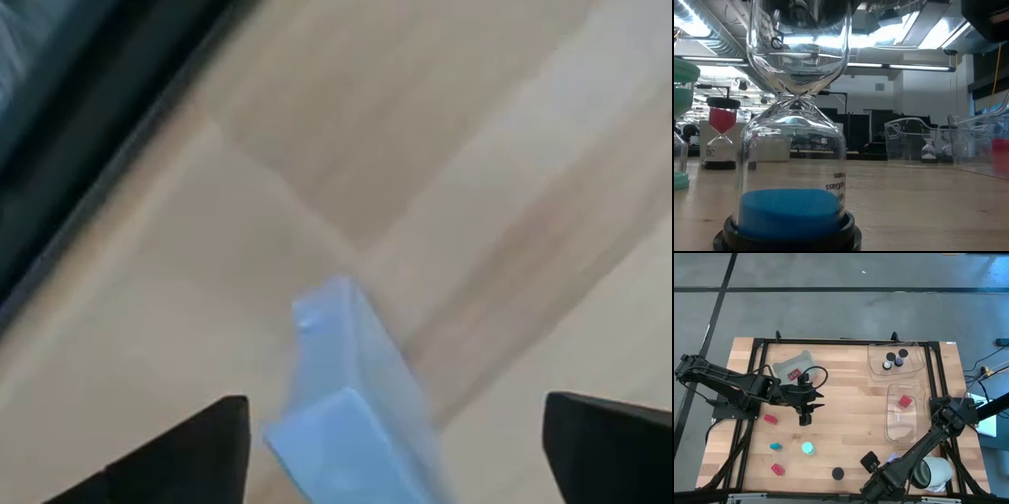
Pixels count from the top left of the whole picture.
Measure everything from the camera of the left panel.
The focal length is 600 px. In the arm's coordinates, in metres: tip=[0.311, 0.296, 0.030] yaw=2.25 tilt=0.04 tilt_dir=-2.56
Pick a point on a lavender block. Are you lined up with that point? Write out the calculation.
Lavender block: pixel (355, 451)
Where the gripper would land: (406, 422)
Error right in the image ≈ -0.010 m
Error up in the image ≈ 0.007 m, ignoring height (the point only appears below the landing spot because of the viewpoint)
Image right, in the arm's axes = (cos(yaw), sin(yaw)) = (cos(2.25), sin(2.25)) = (-0.628, 0.778)
Image up, in the arm's axes = (-sin(yaw), cos(yaw)) = (-0.778, -0.628)
Move = error right × image right + error up × image up = -0.010 × (-0.628, 0.778) + 0.007 × (-0.778, -0.628) = (0.001, -0.012) m
Target = tip + move = (0.311, 0.296) + (0.001, -0.012) = (0.312, 0.284) m
Length of the move = √(0.001² + (-0.012)²) = 0.012 m
Lined up (within 0.02 m)? 0.012 < 0.02, so yes
